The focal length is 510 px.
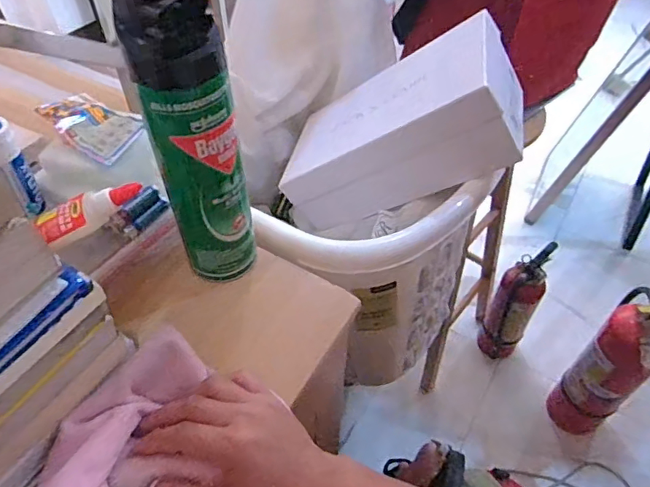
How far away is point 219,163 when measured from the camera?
367 mm

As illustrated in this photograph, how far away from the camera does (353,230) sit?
2.309ft

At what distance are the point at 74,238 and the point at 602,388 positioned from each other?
120.2 cm

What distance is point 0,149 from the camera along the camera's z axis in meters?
0.39

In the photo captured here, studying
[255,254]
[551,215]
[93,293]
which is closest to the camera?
[93,293]

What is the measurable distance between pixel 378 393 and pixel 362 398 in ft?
0.16

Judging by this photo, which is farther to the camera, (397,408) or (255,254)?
(397,408)

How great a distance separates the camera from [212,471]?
1.088 feet

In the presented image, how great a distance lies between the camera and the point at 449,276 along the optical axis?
2.529 feet

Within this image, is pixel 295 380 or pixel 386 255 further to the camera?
pixel 386 255

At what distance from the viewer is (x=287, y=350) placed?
42.4 centimetres

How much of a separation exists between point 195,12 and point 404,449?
1246 mm

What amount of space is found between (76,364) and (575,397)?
124.0 centimetres

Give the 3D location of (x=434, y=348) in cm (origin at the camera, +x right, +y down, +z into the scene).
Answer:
(27.7, 26.6, 129.8)

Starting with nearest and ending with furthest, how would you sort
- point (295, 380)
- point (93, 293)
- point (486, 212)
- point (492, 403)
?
point (93, 293) < point (295, 380) < point (486, 212) < point (492, 403)

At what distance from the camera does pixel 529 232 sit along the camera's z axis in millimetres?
1865

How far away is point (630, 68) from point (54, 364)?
2.56 m

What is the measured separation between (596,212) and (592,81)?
1.08m

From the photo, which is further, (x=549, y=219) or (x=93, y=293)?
(x=549, y=219)

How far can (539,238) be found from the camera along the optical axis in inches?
72.49

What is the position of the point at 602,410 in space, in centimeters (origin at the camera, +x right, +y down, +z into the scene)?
(66.0, 39.9, 122.7)

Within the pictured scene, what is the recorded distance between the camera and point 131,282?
44.2 centimetres

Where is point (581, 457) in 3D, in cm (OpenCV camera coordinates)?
(64.8, 54.1, 130.1)
